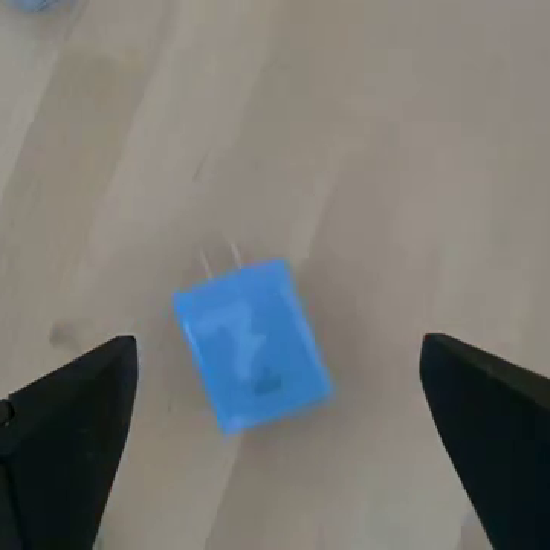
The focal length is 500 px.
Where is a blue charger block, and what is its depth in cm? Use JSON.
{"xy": [252, 347], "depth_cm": 18.6}
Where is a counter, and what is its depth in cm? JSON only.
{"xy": [486, 170], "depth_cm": 20.8}
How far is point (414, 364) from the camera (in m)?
0.202
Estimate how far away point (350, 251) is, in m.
0.209
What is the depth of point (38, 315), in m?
0.219
